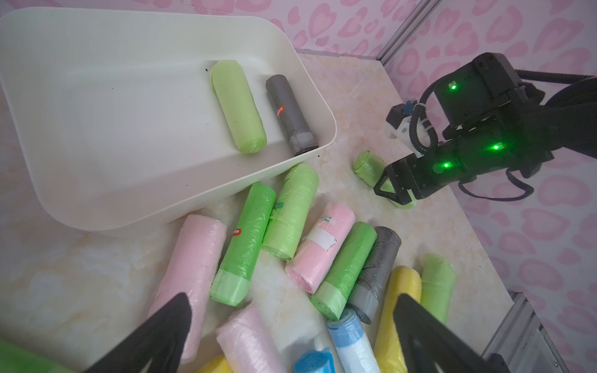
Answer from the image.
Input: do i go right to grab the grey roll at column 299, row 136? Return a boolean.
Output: True
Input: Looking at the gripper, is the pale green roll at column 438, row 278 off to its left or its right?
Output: Right
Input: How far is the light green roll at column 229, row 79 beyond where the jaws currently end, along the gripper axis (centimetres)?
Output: 30 centimetres
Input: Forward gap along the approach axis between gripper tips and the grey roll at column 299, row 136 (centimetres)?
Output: 29 centimetres
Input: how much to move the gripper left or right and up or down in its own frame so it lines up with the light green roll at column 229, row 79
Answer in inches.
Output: 4 inches left, 3 inches up
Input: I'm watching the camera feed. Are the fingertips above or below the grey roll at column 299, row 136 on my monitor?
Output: Below
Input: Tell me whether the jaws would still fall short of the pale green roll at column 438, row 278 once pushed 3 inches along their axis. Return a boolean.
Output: True
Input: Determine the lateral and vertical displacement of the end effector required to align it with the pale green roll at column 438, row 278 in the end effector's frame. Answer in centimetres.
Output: 26 centimetres right, 21 centimetres down
